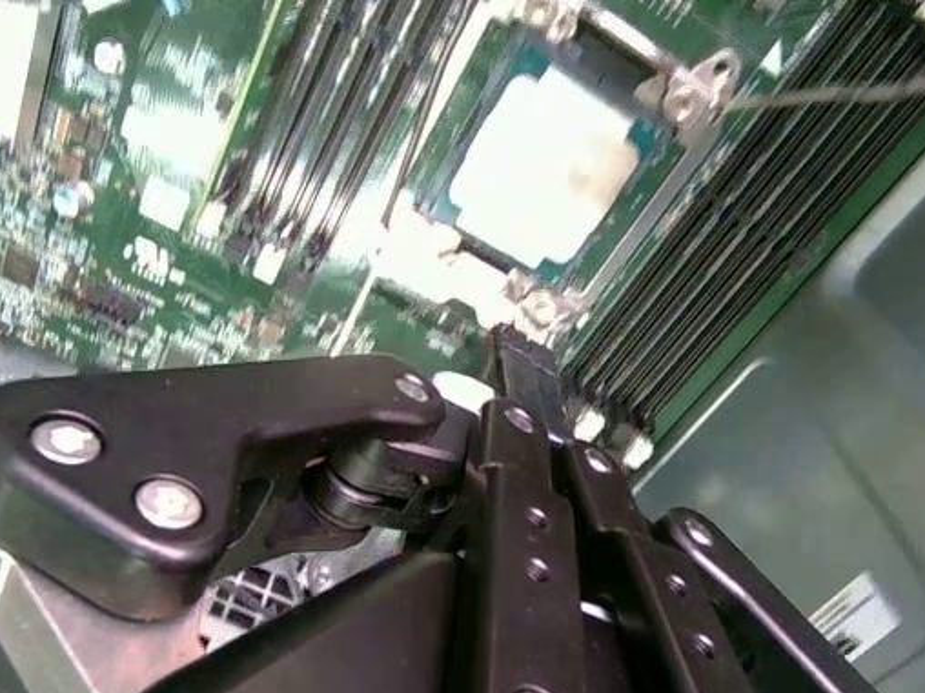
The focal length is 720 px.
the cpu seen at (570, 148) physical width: 0.043 metres
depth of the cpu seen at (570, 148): 0.200 metres
